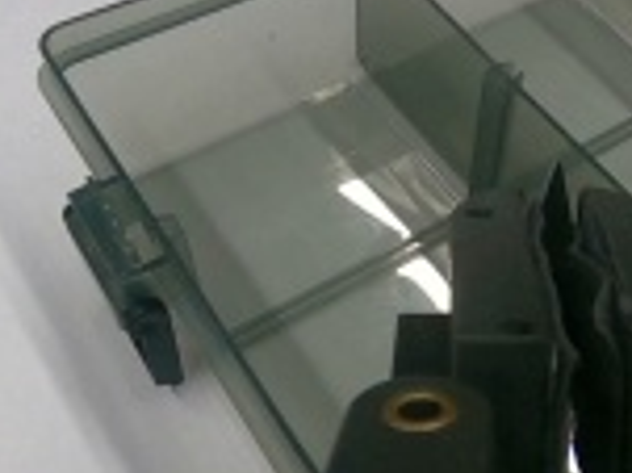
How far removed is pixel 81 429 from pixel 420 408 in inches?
4.18

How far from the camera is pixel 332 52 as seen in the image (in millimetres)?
199

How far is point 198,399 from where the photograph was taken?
167 millimetres

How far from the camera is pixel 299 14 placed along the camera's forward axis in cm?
18.6

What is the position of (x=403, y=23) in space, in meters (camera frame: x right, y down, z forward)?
(0.018, -0.042, 0.177)

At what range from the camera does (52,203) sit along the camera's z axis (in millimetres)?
194

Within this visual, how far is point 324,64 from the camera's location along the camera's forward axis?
201mm

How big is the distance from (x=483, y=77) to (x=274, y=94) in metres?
0.057

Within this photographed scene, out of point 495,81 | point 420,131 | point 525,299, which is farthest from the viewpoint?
point 420,131

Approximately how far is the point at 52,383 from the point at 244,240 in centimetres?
4.4

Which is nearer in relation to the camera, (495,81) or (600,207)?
(600,207)

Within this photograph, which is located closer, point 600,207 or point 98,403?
point 600,207

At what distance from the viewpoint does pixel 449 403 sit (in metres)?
0.071

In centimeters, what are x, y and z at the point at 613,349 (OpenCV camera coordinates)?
(2.6, 1.0, 7.7)

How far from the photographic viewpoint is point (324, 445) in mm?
161

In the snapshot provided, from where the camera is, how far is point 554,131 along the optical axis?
145 mm

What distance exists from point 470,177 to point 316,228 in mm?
33
